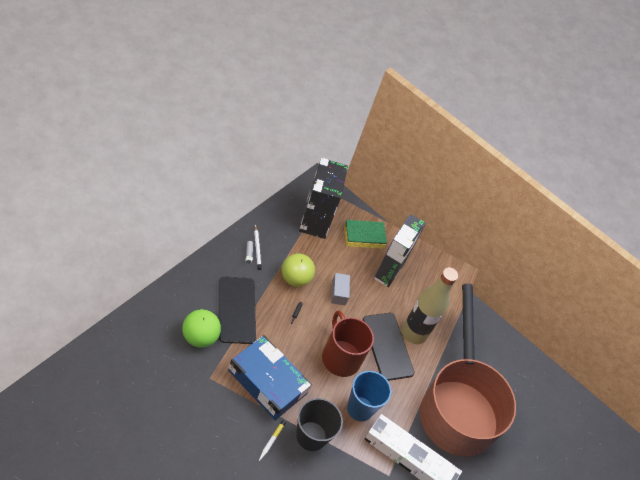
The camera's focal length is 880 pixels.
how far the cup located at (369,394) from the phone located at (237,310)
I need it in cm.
32
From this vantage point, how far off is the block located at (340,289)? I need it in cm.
187
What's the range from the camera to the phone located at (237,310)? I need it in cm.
182
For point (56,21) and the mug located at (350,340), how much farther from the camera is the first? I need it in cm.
167
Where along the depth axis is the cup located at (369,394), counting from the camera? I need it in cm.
175
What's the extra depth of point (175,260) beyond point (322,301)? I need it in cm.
108
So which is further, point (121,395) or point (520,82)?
point (520,82)
